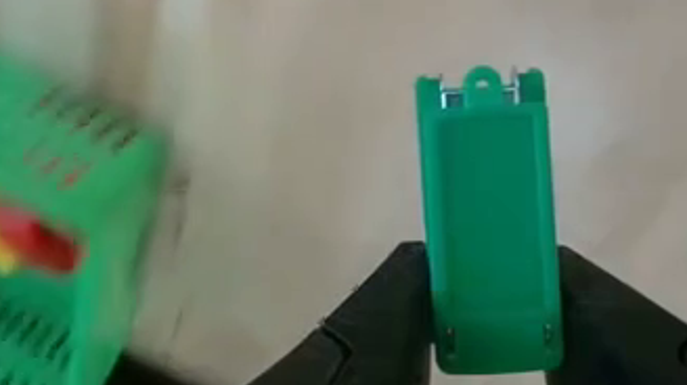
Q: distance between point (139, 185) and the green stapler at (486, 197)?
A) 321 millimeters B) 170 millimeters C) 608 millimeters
B
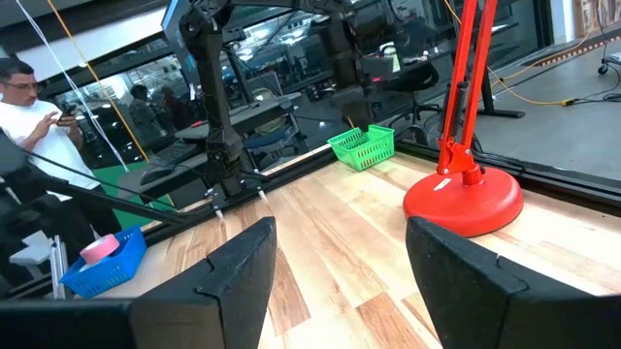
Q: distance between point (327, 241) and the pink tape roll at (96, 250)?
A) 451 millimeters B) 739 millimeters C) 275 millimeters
A
